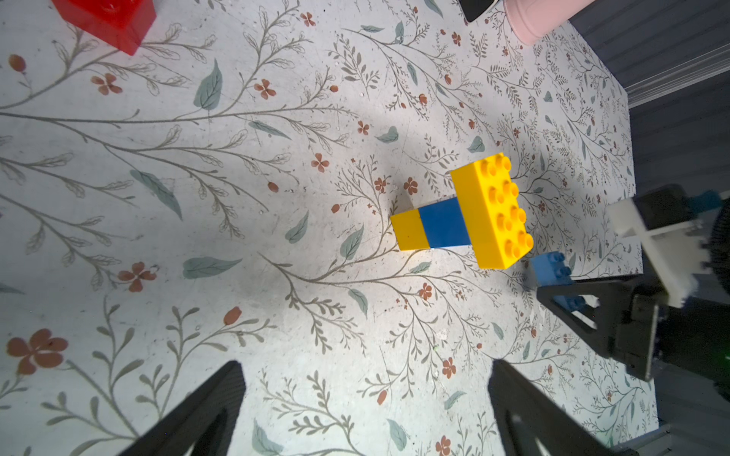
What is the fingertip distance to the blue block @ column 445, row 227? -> 11.3cm
